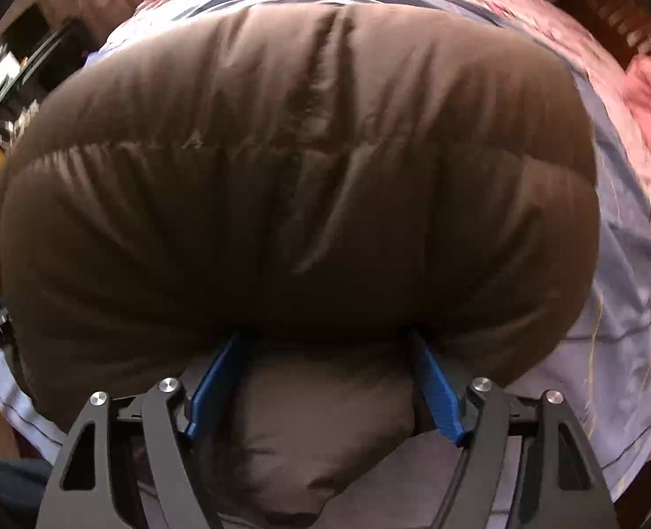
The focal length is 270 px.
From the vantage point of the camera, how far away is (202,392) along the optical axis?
0.07m

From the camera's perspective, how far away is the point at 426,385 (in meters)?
0.08

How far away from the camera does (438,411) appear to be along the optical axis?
0.07 meters

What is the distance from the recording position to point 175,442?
0.05 m

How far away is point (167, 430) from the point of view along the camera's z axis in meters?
0.05

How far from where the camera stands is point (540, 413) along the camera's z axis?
5.2 centimetres

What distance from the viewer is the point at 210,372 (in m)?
0.07

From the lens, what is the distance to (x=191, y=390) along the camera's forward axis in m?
0.07

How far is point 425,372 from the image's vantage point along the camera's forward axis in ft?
0.28
